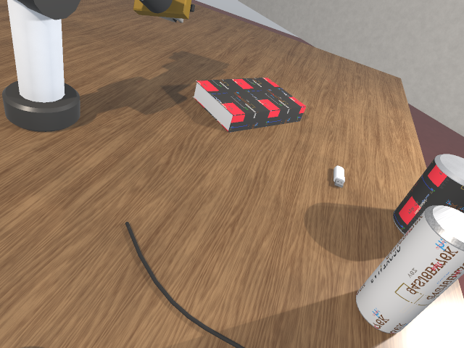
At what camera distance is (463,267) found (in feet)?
0.90

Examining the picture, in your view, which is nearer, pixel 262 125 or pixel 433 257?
pixel 433 257

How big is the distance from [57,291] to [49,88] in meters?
0.27

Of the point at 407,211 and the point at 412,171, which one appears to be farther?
the point at 412,171

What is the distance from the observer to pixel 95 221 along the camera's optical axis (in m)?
0.36

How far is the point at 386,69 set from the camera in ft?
11.91

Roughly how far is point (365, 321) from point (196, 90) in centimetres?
45.5

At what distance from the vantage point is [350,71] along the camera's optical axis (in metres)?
1.03

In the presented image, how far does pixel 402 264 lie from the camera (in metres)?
0.30

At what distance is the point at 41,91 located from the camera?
0.43 meters

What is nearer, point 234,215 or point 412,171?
point 234,215

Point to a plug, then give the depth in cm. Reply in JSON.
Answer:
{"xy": [338, 176], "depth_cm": 53.0}

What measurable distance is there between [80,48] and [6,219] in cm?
45.9

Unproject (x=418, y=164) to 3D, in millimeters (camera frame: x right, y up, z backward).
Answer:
(357, 17, -654)

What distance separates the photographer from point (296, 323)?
0.33m

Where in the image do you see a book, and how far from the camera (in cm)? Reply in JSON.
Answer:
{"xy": [247, 103], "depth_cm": 59.7}

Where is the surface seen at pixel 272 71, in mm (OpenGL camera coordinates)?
(102, 256, -855)

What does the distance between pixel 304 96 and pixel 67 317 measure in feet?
2.14

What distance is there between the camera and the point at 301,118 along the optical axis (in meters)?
0.68
